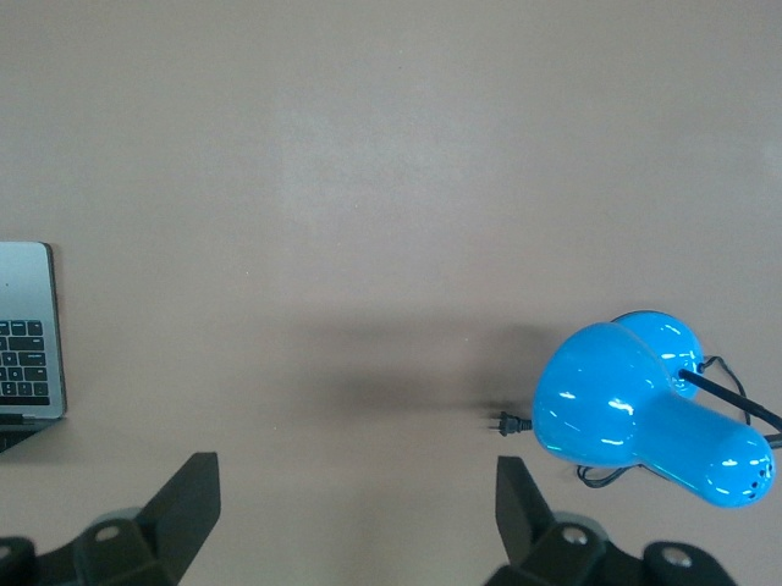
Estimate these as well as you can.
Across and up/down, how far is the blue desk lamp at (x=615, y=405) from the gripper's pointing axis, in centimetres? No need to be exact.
16 centimetres to the right, 4 centimetres down

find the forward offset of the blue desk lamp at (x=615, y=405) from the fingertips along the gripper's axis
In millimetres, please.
156 millimetres

